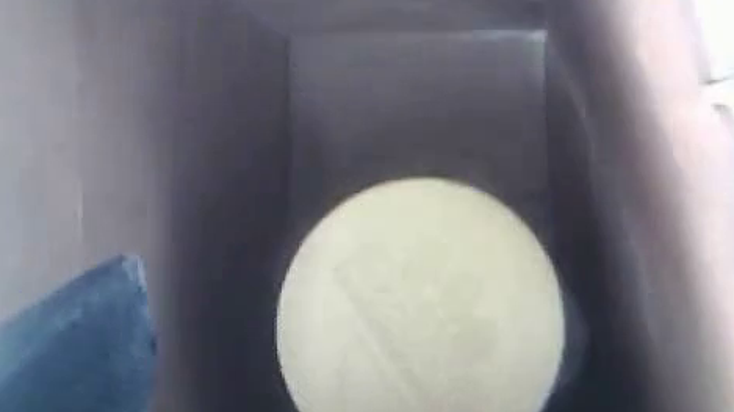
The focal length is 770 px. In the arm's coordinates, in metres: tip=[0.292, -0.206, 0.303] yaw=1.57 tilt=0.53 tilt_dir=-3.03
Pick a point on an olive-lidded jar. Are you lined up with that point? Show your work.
Olive-lidded jar: pixel (418, 323)
Going straight down, the gripper lands at: (477, 273)
Gap right in the image: about -0.019 m
Gap up in the image: about -0.016 m
Image right, in the arm's axes = (cos(yaw), sin(yaw)) = (cos(1.57), sin(1.57)) = (0.001, 1.000)
Image up, in the arm's axes = (-sin(yaw), cos(yaw)) = (-1.000, 0.001)
Move = gap right * image right + gap up * image up = -0.019 * (0.001, 1.000) + (-0.016) * (-1.000, 0.001) = (0.016, -0.019) m
Target = tip + move = (0.292, -0.206) + (0.016, -0.019) = (0.308, -0.225) m
Distance to move = sqrt(0.016^2 + (-0.019)^2) = 0.025 m
Lined up (within 0.02 m)? 0.025 >= 0.02, so no
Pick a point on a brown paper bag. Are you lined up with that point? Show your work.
Brown paper bag: pixel (151, 80)
Going straight down, the gripper lands at: (477, 273)
Gap right in the image: about -0.107 m
Gap up in the image: about 0.062 m
Image right, in the arm's axes = (cos(yaw), sin(yaw)) = (cos(1.57), sin(1.57)) = (0.001, 1.000)
Image up, in the arm's axes = (-sin(yaw), cos(yaw)) = (-1.000, 0.001)
Move = gap right * image right + gap up * image up = -0.107 * (0.001, 1.000) + 0.062 * (-1.000, 0.001) = (-0.062, -0.107) m
Target = tip + move = (0.292, -0.206) + (-0.062, -0.107) = (0.230, -0.313) m
Distance to move = sqrt((-0.062)^2 + (-0.107)^2) = 0.124 m
Lined up (within 0.02 m)? 0.124 >= 0.02, so no
